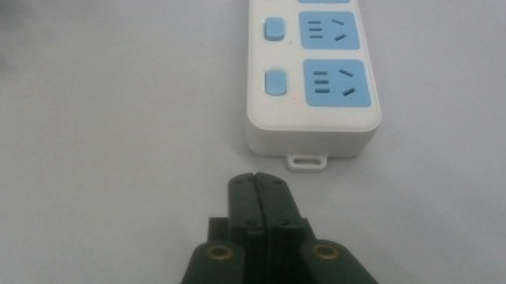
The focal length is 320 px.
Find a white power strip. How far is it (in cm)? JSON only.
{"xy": [314, 111], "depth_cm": 17.0}
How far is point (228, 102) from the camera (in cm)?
21.1
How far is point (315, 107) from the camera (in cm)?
17.1
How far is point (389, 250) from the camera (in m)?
0.165
